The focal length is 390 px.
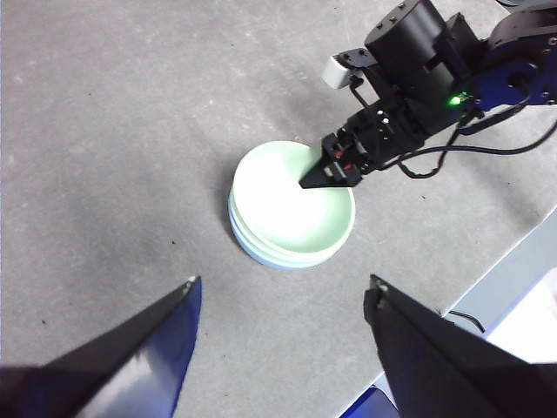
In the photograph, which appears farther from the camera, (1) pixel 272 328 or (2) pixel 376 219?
(2) pixel 376 219

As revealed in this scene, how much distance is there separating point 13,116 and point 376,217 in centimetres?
48.5

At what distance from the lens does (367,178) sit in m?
0.570

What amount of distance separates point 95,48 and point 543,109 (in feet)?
2.529

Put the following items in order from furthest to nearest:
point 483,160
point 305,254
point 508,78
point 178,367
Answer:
1. point 483,160
2. point 305,254
3. point 508,78
4. point 178,367

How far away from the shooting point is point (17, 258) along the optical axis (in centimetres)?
41.9

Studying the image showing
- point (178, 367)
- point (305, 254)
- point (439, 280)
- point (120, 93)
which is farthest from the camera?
point (120, 93)

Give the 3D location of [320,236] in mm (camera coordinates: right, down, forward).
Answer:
(41, 31, 454)

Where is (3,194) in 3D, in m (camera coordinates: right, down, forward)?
(-0.318, -0.017, 0.448)

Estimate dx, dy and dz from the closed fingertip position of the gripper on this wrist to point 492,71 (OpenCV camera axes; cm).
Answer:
(16.3, -13.5, 18.0)

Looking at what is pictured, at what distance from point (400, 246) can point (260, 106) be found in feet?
0.941

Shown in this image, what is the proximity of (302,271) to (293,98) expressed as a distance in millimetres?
282

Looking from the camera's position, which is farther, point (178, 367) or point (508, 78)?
point (508, 78)

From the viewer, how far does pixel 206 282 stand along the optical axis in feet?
1.472

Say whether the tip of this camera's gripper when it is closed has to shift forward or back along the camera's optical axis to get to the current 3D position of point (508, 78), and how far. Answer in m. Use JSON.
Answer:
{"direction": "forward", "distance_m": 0.178}

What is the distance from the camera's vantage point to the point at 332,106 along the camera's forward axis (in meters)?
0.624

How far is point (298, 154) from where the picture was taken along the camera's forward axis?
0.480m

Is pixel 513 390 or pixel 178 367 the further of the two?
pixel 178 367

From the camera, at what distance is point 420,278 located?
511mm

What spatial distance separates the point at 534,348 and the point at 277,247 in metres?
0.362

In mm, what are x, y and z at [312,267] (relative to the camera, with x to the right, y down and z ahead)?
(33, 72, 485)

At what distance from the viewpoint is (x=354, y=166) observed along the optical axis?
1.383ft

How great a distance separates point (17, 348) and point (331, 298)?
12.84 inches

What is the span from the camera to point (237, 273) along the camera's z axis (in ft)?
1.514

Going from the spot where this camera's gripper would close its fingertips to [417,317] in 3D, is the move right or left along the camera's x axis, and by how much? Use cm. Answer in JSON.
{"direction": "right", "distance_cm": 3.3}

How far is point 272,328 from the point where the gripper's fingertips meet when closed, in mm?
326

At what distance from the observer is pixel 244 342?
427mm
